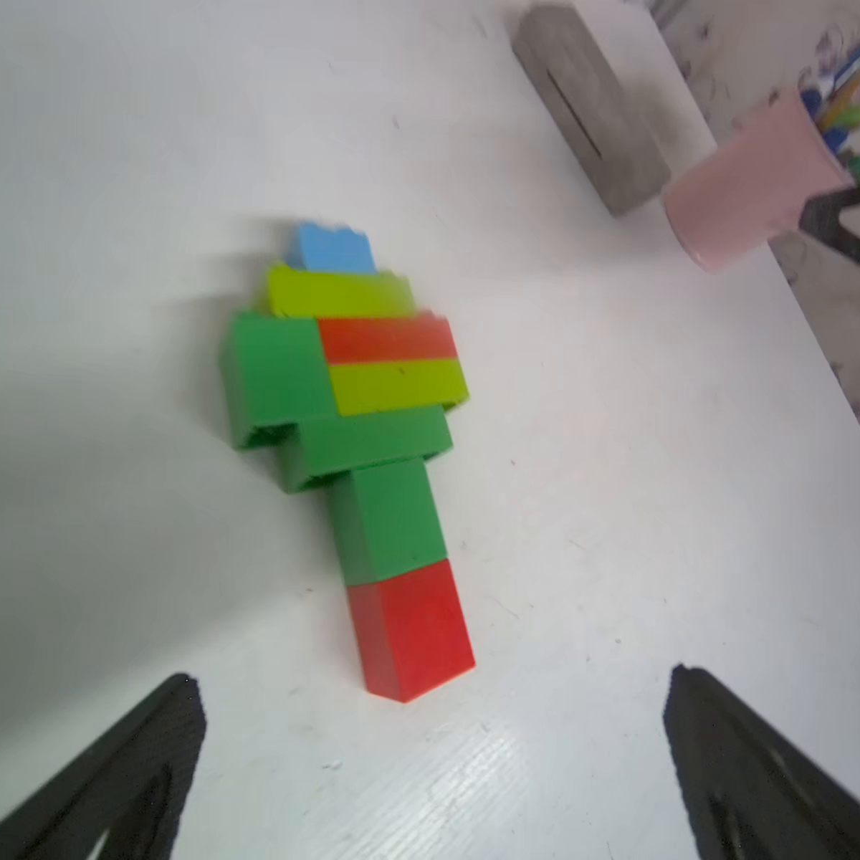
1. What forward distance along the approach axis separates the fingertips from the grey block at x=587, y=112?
Something like 37.3 cm.
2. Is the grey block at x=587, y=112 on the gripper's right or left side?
The grey block at x=587, y=112? right.
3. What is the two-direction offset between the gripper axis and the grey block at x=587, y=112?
Go 11.4 cm to the right and 12.1 cm up.
